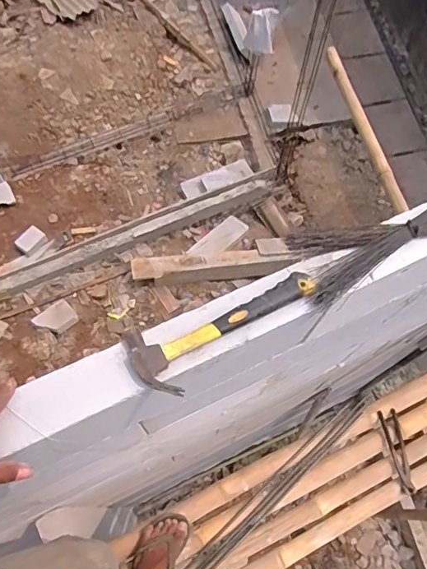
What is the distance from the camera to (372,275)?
0.671m

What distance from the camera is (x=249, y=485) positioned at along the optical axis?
1.270 metres

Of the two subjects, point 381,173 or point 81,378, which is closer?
point 81,378

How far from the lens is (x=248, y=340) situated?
63.3 cm

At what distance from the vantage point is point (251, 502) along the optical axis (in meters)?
1.248

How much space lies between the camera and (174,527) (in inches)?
46.97

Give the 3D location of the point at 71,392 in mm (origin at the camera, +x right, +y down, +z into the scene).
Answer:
(-178, 138, 588)

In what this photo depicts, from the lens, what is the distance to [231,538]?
3.963ft

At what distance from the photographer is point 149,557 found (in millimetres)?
1133

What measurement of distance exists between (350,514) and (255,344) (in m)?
0.884

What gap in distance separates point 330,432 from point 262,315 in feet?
2.757

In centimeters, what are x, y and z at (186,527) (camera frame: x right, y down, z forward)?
(-7.2, 64.1, 119.7)

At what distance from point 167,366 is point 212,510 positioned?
0.834 meters

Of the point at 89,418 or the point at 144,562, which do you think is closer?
the point at 89,418

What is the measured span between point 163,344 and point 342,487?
0.959 m

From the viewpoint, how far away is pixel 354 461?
132.7 cm

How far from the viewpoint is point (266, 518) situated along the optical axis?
4.052ft

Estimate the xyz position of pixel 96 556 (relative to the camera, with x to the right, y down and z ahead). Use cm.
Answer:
(-18.8, 43.7, 72.2)

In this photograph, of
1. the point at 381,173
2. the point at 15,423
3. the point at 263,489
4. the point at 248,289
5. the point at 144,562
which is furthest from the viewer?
the point at 381,173

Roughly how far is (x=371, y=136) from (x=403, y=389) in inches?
37.88

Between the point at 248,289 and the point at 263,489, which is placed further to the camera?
the point at 263,489

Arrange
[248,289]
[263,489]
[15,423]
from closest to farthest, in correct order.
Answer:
[15,423]
[248,289]
[263,489]

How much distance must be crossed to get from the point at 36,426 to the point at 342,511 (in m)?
1.020
